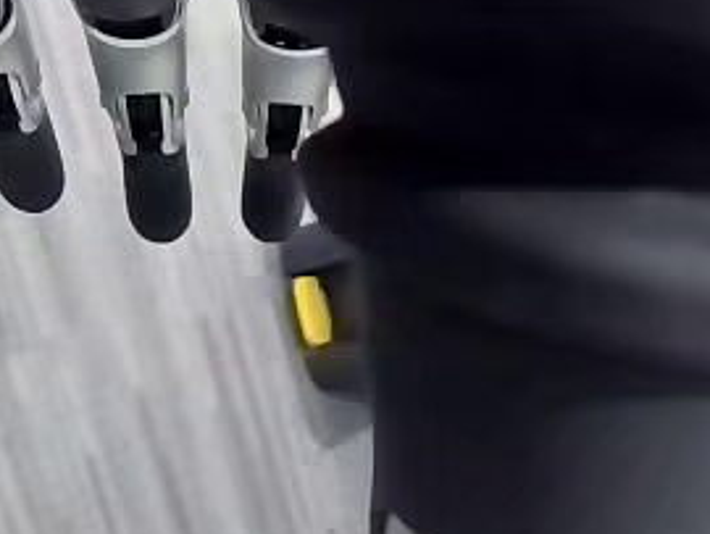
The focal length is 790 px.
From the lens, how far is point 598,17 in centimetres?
5.6

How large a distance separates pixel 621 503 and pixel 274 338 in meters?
1.100

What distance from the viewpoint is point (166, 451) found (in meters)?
0.915

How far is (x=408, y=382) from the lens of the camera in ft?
0.233

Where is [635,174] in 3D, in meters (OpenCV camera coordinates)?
(0.021, -0.007, 0.063)

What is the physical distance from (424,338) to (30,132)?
11.5 cm

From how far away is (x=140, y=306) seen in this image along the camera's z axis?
0.931 m

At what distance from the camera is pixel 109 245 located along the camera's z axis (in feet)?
2.987

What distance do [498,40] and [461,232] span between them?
1.4 centimetres

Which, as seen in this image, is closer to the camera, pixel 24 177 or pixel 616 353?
pixel 616 353

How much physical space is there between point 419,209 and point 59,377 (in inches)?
32.09

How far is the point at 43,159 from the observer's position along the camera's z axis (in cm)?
16.3

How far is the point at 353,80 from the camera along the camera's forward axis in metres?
0.068

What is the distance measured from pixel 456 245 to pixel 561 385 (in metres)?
0.014

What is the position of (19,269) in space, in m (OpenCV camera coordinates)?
(-0.345, 0.004, 0.794)

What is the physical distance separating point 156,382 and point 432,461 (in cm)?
89.6

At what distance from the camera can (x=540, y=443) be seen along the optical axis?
0.066 metres

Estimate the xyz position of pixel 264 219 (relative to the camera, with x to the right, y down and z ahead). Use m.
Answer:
(-0.019, -0.009, 0.164)

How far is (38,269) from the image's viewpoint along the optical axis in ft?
2.671
